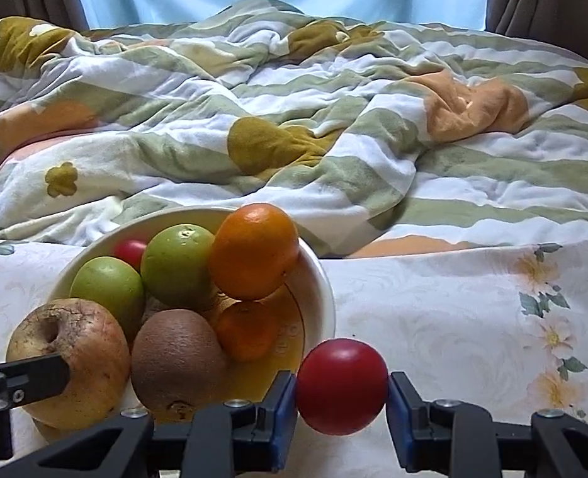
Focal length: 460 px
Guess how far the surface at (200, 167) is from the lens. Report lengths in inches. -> ~27.8 in
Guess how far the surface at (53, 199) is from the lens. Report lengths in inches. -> ~27.6 in
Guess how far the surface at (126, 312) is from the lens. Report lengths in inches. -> ~10.5 in
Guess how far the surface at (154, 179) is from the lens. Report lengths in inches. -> ~28.2 in
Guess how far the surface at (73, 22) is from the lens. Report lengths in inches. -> ~50.4 in
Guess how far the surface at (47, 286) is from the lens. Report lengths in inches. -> ~13.3 in
